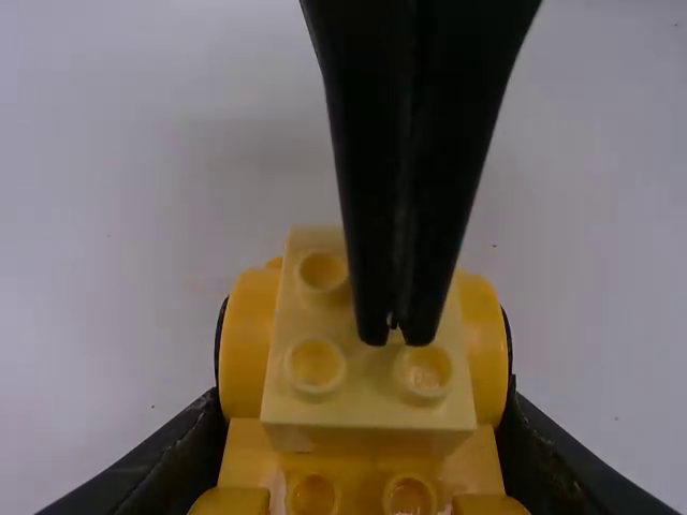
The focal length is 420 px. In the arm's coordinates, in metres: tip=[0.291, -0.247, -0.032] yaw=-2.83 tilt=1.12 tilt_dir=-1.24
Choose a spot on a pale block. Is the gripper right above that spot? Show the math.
Pale block: at (371, 410)
Spot straight below the gripper: (354, 413)
Offset right in the picture ≈ 0.003 m
Offset up in the picture ≈ -0.009 m
Picture right, in the arm's axes = (cos(yaw), sin(yaw)) = (cos(-2.83), sin(-2.83)) = (-0.952, -0.307)
Picture up, in the arm's axes = (-sin(yaw), cos(yaw)) = (0.307, -0.952)
Move = offset right · picture right + offset up · picture up = 0.003 · (-0.952, -0.307) + (-0.009) · (0.307, -0.952) = (-0.006, 0.008) m
Goal = tip + move = (0.291, -0.247) + (-0.006, 0.008) = (0.285, -0.239) m
Length of the move = √((-0.006)² + 0.008²) = 0.010 m
Lined up (within 0.02 m)? 0.010 < 0.02, so yes
